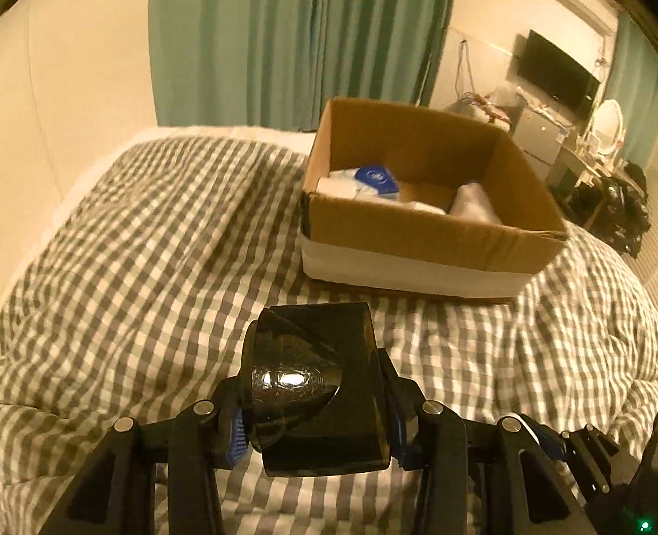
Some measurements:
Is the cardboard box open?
Yes, it's open.

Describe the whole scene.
A bedroom is seen from above a bed with a checkered cover, where an open cardboard box holds a few items. In the foreground, black gripper jaws hold a shiny black object. Green curtains, a wall-mounted TV and some furniture are in the background.

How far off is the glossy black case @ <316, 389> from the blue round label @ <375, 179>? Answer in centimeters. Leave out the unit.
27.1

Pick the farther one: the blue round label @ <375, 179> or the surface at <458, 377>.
blue round label @ <375, 179>

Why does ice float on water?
Ice is less dense than liquid water.

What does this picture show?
A robot gripper holds a glossy black object above a checkered bed cover, with an open cardboard box nearby.

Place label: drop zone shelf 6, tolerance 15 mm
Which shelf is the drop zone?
Shelf 6

